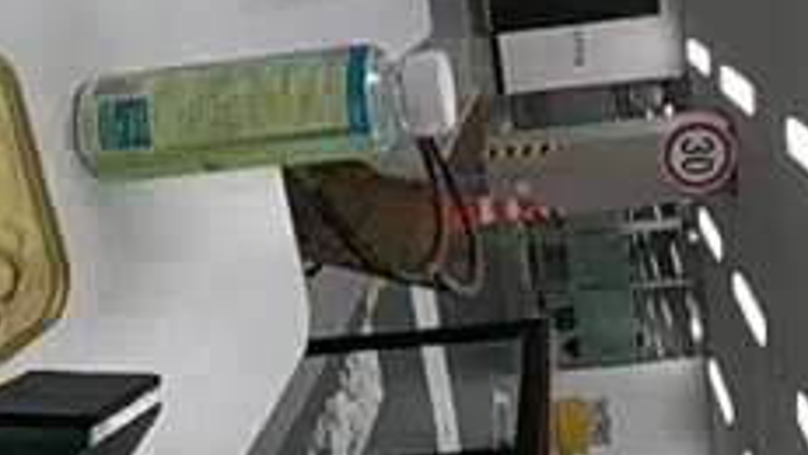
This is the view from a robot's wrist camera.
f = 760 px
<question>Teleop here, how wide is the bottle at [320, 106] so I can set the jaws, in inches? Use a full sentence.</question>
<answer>The width across the bottle at [320, 106] works out to 2.0 in.</answer>
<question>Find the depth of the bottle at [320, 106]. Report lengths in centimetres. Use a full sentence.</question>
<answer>In this image, the depth of the bottle at [320, 106] is roughly 36.6 cm.</answer>
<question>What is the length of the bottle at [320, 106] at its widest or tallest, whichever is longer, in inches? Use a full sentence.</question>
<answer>At full length, the bottle at [320, 106] measures close to 7.8 in.</answer>
